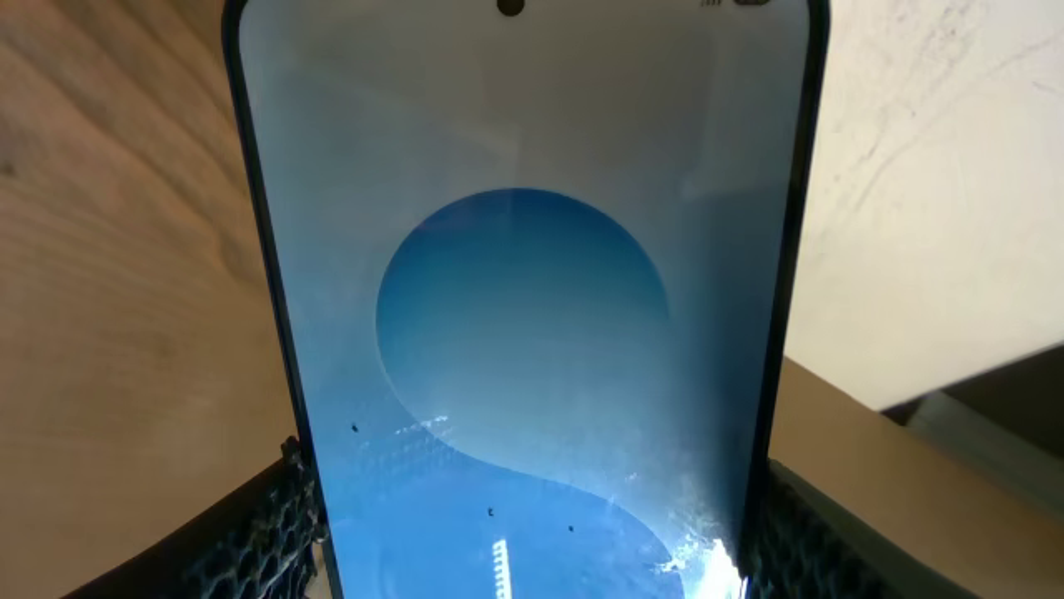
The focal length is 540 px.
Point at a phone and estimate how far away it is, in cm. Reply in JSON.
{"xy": [526, 158], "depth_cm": 6.9}
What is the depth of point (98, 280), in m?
0.164
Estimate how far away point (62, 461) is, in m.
0.190
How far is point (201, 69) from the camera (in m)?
0.152
